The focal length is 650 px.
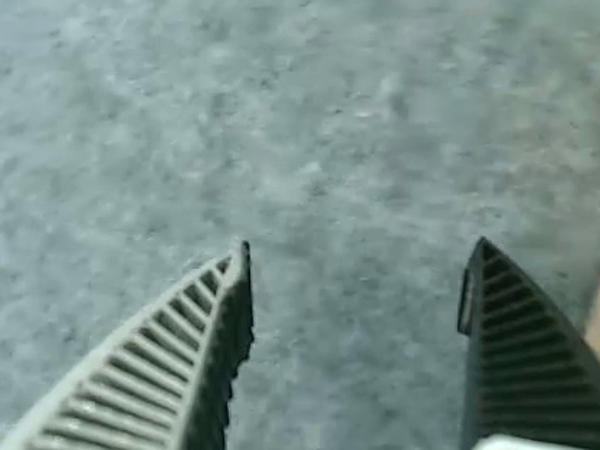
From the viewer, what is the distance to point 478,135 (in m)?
0.14

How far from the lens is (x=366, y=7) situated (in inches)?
5.94

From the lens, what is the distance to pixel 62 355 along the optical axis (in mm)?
152

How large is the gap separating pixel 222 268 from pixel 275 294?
3.0 centimetres

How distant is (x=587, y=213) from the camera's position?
0.454 feet

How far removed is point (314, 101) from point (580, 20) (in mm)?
63

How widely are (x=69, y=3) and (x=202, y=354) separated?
107mm

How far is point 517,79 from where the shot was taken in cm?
14.4

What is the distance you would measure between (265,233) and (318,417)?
0.136 feet

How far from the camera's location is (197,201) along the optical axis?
0.496ft

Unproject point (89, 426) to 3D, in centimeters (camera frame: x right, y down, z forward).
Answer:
(-2.7, 2.6, 8.6)

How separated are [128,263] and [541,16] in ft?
0.36

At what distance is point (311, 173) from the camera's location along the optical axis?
14.8 cm

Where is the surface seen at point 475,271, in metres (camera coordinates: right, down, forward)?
(0.032, 0.008, 0.119)

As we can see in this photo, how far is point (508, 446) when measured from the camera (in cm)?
7.8

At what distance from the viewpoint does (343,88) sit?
0.490ft

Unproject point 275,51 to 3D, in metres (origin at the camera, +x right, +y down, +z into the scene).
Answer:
(-0.006, -0.041, 0.153)
